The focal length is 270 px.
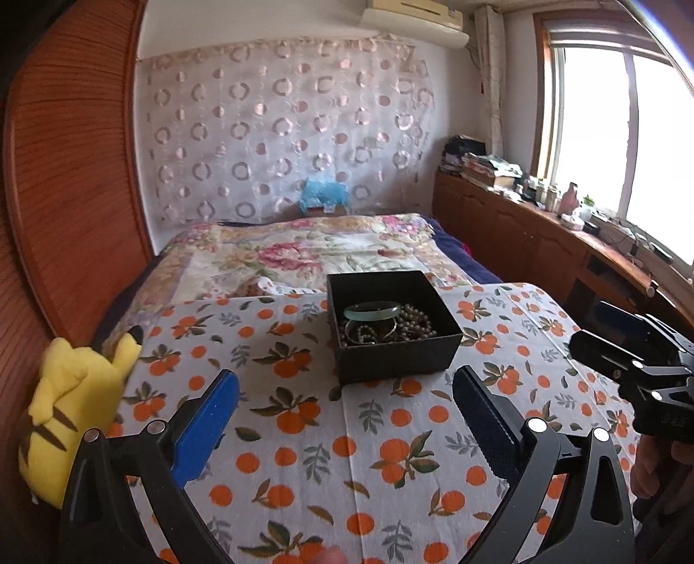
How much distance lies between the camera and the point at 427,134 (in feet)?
6.075

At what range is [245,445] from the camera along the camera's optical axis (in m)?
0.201

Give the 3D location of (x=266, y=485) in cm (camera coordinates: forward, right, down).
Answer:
(17.3, -6.6, 15.7)

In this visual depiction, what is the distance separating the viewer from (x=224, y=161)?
167.0 cm

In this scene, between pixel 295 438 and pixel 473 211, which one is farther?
pixel 473 211

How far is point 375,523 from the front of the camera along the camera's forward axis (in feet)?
0.491

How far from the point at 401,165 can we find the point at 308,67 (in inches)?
43.26

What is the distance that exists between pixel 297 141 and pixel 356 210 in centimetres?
74.3

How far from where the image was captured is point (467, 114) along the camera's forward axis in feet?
5.852

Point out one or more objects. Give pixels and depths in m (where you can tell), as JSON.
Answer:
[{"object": "black box", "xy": [392, 343], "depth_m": 0.239}, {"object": "yellow plush toy", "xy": [73, 408]}]

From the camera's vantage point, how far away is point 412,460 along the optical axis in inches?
7.77

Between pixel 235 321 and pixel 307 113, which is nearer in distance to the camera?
pixel 235 321

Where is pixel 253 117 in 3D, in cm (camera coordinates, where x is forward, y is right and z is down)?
(153.8, -67.6, -129.0)

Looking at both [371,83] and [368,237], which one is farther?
[371,83]

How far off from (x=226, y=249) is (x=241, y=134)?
1.068 meters

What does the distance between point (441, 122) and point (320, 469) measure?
2433 mm

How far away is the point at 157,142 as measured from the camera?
1402mm

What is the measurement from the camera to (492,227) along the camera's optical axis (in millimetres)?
1556
